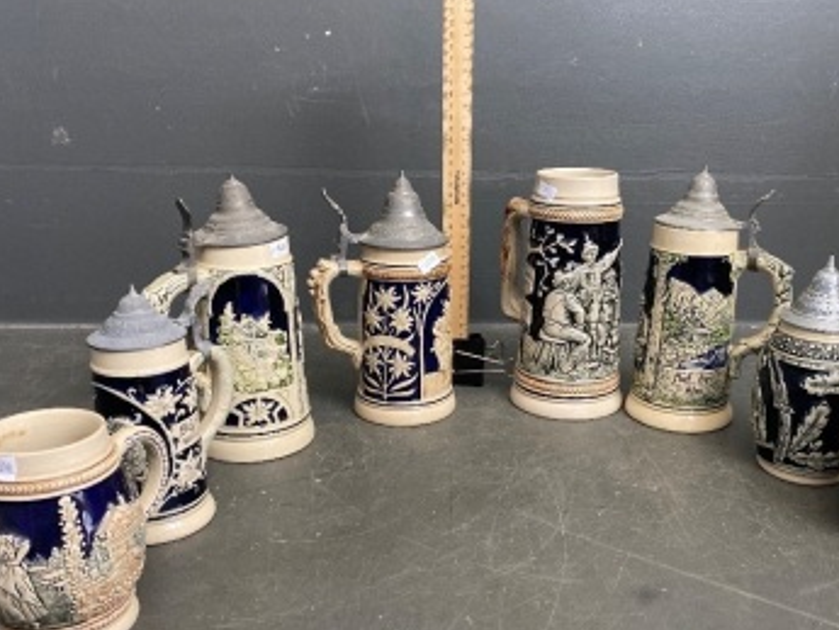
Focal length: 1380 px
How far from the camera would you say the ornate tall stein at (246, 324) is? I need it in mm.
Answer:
The ornate tall stein at (246, 324) has a depth from the camera of 938 mm.
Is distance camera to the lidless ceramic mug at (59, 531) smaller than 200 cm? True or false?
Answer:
True.
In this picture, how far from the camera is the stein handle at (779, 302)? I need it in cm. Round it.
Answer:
The distance from the camera to the stein handle at (779, 302) is 101 cm.
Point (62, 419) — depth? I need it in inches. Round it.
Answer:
In this image, the depth of point (62, 419) is roughly 30 in.
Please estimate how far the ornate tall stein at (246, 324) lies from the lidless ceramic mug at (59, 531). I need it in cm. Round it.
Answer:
Between the ornate tall stein at (246, 324) and the lidless ceramic mug at (59, 531), the distance is 25 cm.
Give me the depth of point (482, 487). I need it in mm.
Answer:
Looking through the camera, point (482, 487) is about 937 mm away.
